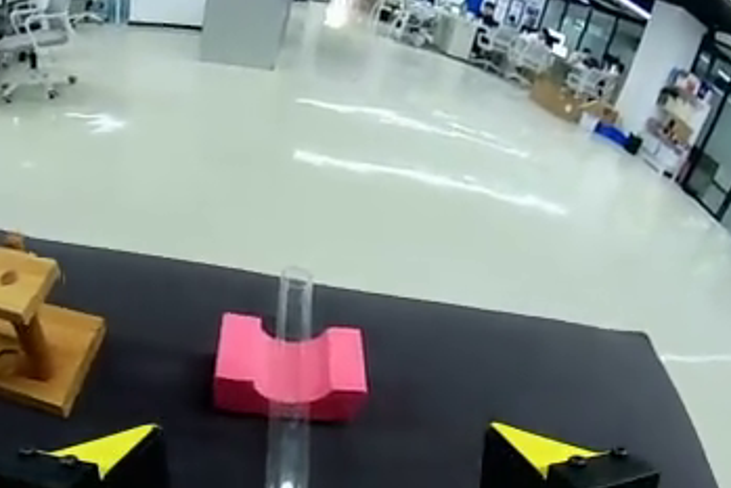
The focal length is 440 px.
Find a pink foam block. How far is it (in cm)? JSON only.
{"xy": [264, 373], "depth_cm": 22.7}
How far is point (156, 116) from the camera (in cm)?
236.2
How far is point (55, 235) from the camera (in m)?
1.42
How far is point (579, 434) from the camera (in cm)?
27.6
